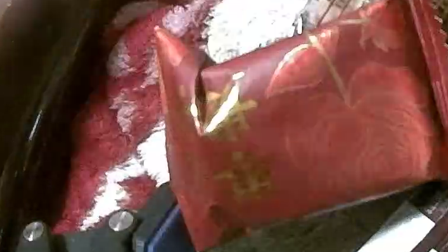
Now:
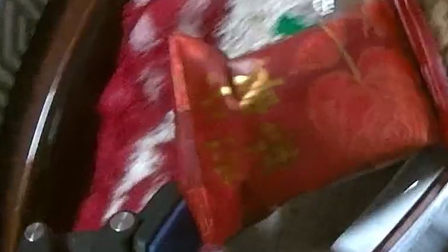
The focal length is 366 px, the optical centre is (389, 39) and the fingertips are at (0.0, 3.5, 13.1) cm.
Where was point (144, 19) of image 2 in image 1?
[121, 43]
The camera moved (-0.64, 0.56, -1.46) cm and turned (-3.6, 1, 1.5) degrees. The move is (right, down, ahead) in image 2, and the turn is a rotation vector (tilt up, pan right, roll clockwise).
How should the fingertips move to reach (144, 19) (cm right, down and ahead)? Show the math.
Same point in image 1: (121, 43)
Lens distortion: too large to triangulate
Depth ≈ 14.2 cm
Right of the camera ≈ -11.4 cm
Down from the camera ≈ -0.9 cm
Offset = (right, down, depth) − fingertips = (-11.4, -0.9, 14.2) − (0.0, 3.5, 13.1) = (-11.4, -4.4, 1.1) cm
Would the fingertips close on that exact spot? no
